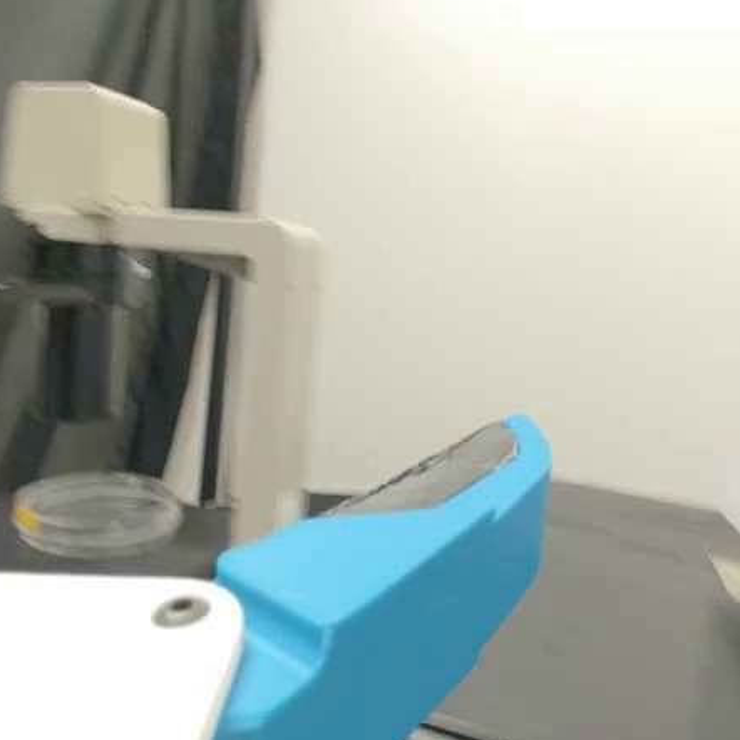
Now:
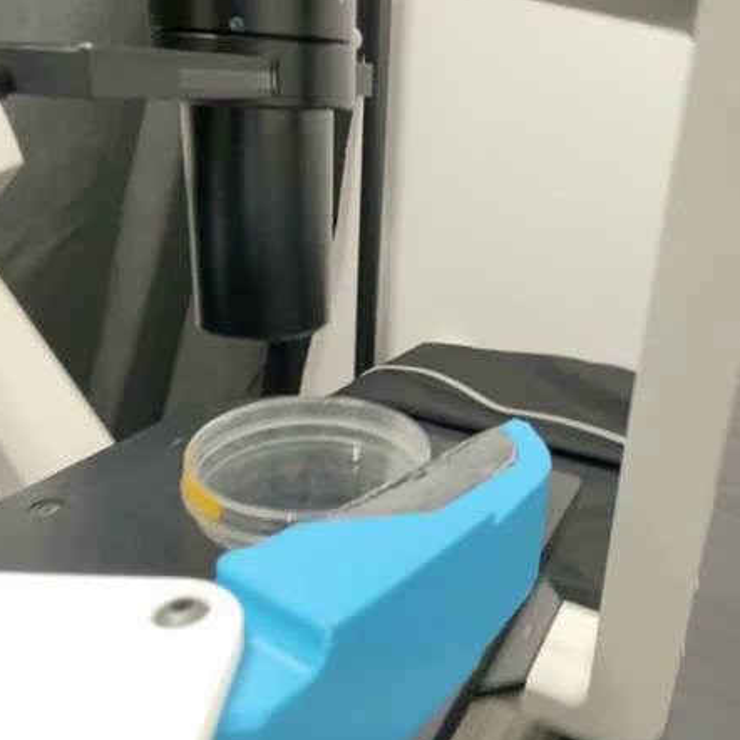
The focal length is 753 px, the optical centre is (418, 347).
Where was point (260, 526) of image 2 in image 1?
[56, 531]
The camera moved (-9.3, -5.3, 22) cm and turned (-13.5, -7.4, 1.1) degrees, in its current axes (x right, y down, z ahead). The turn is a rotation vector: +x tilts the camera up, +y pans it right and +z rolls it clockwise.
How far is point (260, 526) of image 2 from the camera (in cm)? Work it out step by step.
Match in image 1: (56, 531)
Lens distortion: small
Corrected for the turn = (56, 531) rotated by (13.5, 7.4, -1.1) degrees = (180, 351)
Parallax in y = 351 - 526 = -175 px
Pixels from centre = 351 - 347 = 4 px
Depth = (focal length · move down - pixels from centre · move ahead) / parallax = (753 · (-5.3) - 4 · 22) / (-175) = (-3990.9 - 88) / (-175) = -4078.9 / (-175) = 23.3 cm
